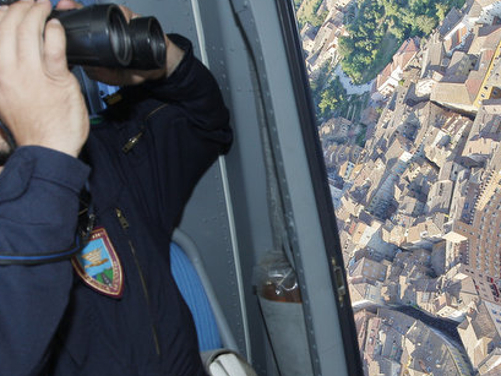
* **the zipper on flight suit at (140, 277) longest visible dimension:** 19.3 cm.
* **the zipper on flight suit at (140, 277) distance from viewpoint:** 90.0 cm.
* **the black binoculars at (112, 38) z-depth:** 76.5 cm.
